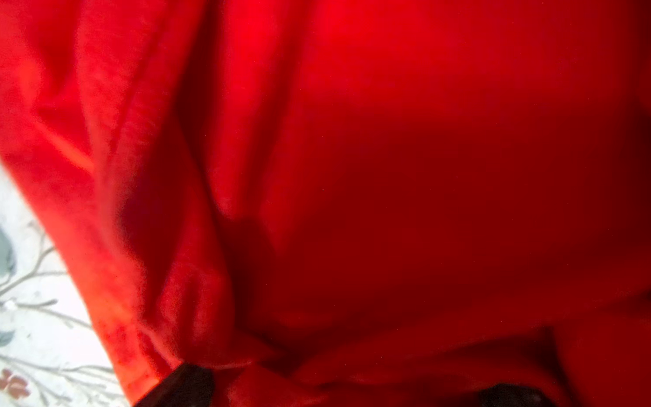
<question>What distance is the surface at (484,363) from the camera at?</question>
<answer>7.4 centimeters</answer>
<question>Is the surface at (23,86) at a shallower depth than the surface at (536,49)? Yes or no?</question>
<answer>no</answer>
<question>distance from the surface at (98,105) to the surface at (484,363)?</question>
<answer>11.4 centimeters</answer>
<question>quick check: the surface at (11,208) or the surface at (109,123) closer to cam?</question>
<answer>the surface at (109,123)</answer>
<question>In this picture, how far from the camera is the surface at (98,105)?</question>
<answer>7.5 centimeters</answer>
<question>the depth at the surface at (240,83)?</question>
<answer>7.3 centimeters</answer>
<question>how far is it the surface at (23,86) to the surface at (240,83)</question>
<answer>6.2 centimeters</answer>
